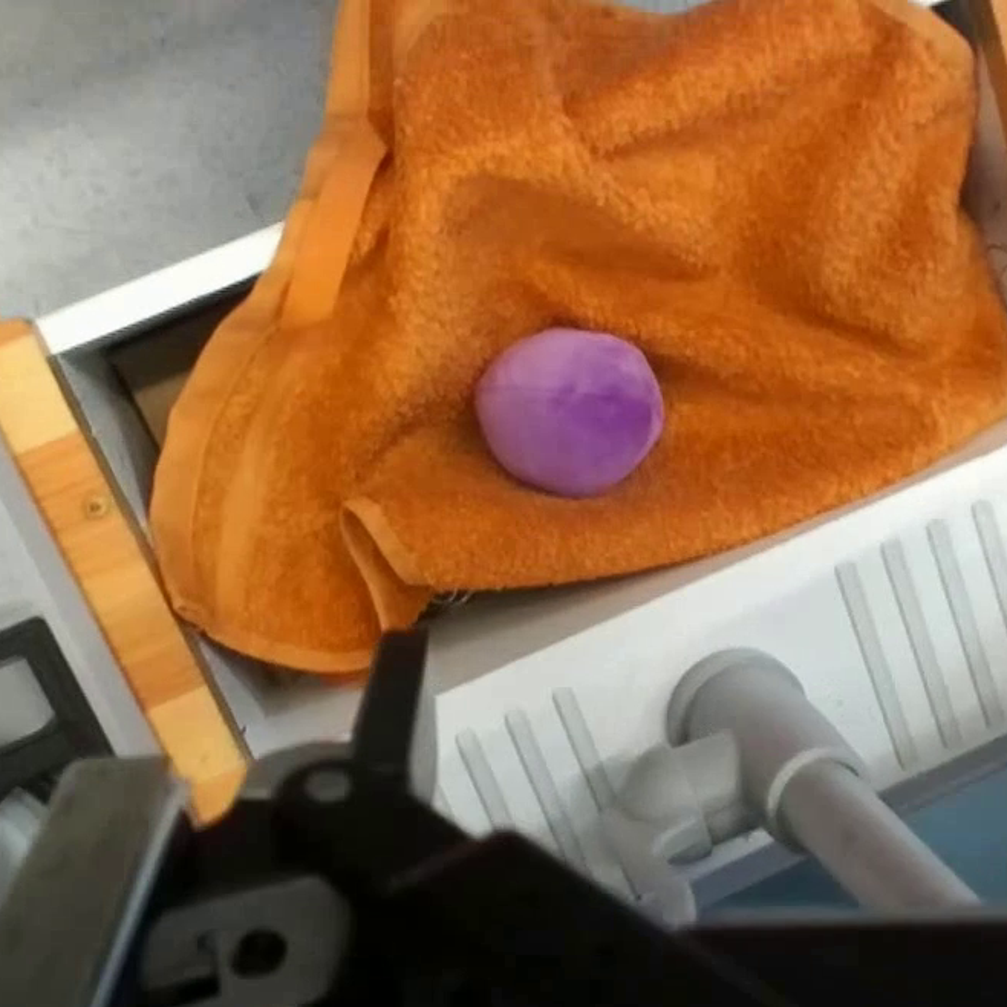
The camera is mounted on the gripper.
3 cm of clearance, enough for the purple ball? Write 1 for yes and 0 for no.
Answer:
0
